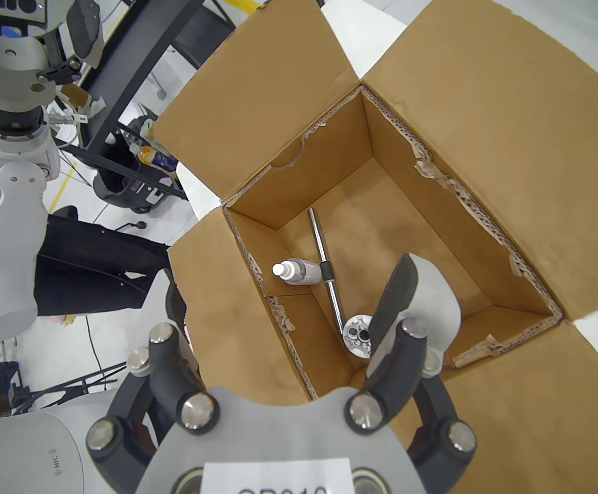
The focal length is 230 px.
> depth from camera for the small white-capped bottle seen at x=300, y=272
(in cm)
32.0 cm.
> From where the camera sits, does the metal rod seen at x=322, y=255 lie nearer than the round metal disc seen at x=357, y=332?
No.
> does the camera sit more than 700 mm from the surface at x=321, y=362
No.
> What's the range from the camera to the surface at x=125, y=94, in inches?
21.6 in.
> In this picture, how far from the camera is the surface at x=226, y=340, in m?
0.276 m.
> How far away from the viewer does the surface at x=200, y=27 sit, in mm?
1570 mm.
